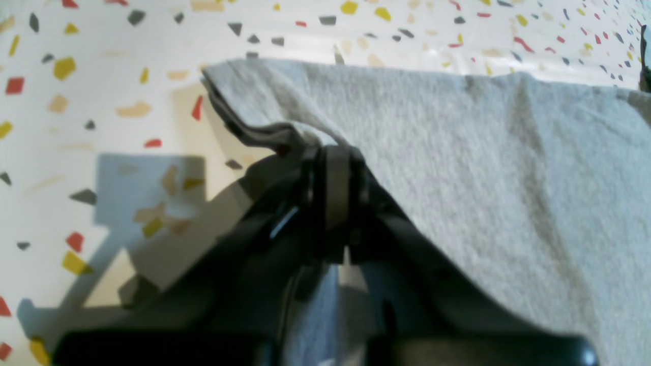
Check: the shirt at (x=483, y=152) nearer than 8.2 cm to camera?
no
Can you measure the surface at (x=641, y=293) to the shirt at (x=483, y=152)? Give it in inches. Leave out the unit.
5.4
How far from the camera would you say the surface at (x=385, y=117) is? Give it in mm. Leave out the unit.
160
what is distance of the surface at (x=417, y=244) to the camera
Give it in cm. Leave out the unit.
7.2
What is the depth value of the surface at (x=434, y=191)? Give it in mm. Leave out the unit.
156
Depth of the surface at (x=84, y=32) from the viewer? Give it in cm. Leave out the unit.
13.2
